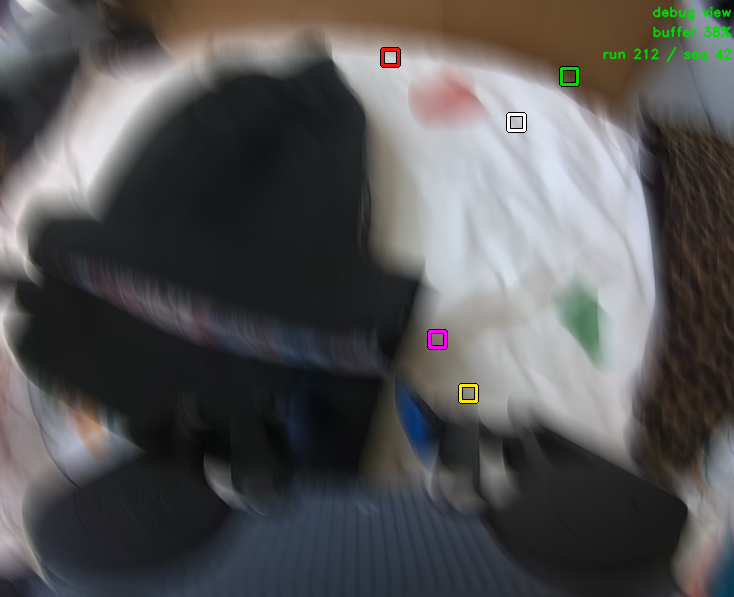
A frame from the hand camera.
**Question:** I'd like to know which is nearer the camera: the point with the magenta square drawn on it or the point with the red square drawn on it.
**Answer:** the point with the magenta square drawn on it

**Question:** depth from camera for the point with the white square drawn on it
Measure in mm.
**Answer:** approx. 255 millimetres

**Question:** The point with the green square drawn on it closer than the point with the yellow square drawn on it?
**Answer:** no

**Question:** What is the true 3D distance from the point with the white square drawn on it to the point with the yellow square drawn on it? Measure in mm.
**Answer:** approx. 244 millimetres

